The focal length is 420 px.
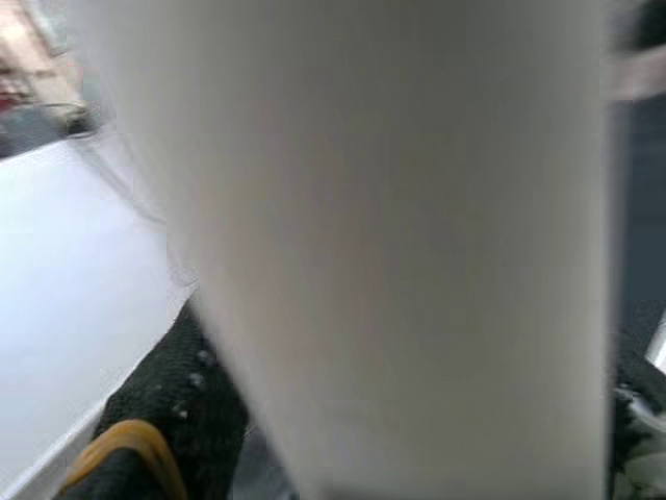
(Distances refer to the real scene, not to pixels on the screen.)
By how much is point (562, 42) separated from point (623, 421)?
56mm

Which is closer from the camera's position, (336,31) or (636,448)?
(336,31)

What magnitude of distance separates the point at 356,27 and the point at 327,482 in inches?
2.40

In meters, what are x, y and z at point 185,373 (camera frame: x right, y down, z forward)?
(-0.022, 0.019, 0.062)

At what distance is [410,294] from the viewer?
46 millimetres

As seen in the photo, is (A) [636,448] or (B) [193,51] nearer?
(B) [193,51]

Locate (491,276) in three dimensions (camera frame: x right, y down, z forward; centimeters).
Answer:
(1.7, 0.4, 4.5)

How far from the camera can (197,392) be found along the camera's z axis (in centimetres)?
6.2

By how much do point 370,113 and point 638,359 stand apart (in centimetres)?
6.1

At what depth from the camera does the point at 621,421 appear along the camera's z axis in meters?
0.062

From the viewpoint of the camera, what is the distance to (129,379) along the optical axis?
2.48 inches

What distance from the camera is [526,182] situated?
0.135 ft

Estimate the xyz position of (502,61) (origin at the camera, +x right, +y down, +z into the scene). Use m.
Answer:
(0.015, -0.016, 0.037)

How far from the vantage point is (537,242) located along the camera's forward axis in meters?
0.044

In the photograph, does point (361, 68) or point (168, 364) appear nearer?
point (361, 68)

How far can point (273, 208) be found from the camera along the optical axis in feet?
0.147

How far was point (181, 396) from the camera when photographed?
60 mm

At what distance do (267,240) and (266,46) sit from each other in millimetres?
20

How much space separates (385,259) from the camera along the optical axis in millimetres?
45
